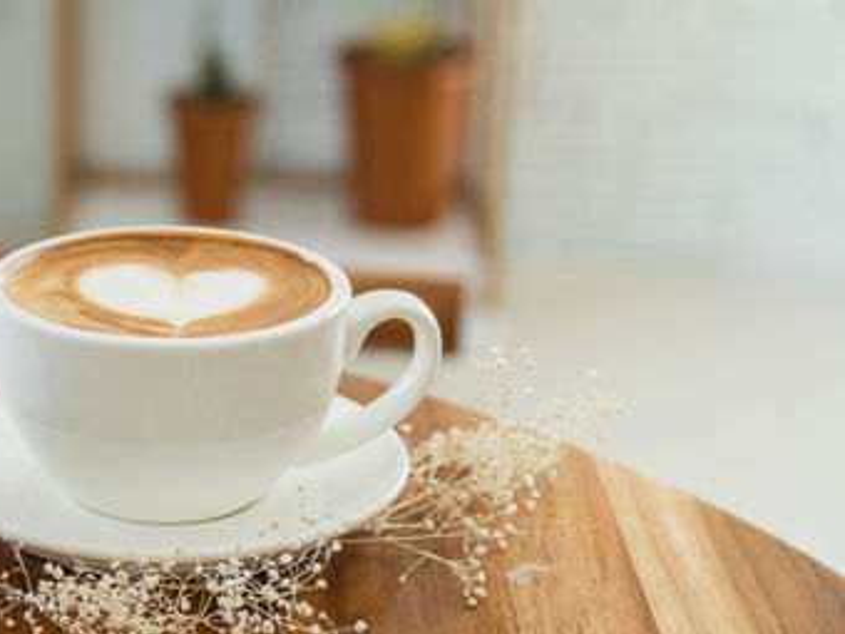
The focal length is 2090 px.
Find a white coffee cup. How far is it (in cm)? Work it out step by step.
Location: (197, 396)
Edges: (8, 411), (431, 376)
Apparent size = √((431 − 8)² + (411 − 376)²) = 424 px
True size ≈ 12.8 cm
Distance = focal length × true size ÷ apparent size = 2090 × 12.8 ÷ 424 = 63.1 cm
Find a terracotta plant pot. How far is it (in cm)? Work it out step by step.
Location: (406, 135)
Edges: (401, 225), (411, 63)
Apparent size = √((411 − 401)² + (225 − 63)²) = 162 px
True size ≈ 12.8 cm
Distance = focal length × true size ÷ apparent size = 2090 × 12.8 ÷ 162 = 165.1 cm
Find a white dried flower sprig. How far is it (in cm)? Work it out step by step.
Location: (279, 588)
Edges: (11, 627), (622, 408)
Apparent size = √((622 − 11)² + (627 − 408)²) = 649 px
True size ≈ 19.9 cm
Distance = focal length × true size ÷ apparent size = 2090 × 19.9 ÷ 649 = 64.1 cm
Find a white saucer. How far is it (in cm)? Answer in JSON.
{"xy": [78, 533], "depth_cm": 64.5}
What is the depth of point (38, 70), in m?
1.753
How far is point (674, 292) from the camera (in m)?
1.848
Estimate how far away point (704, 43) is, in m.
1.825
